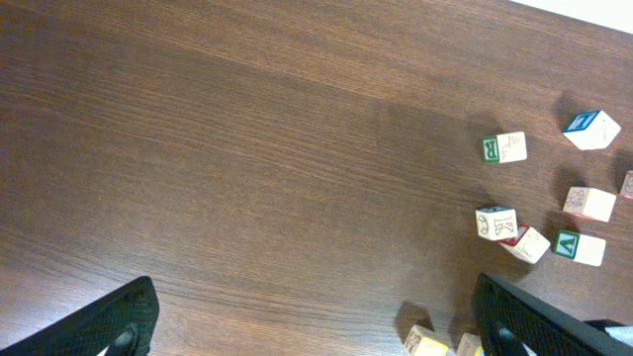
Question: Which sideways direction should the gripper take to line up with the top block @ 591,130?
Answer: Right.

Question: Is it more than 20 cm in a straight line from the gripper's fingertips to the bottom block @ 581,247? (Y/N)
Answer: Y.

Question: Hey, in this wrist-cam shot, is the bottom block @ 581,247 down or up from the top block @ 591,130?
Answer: Down.

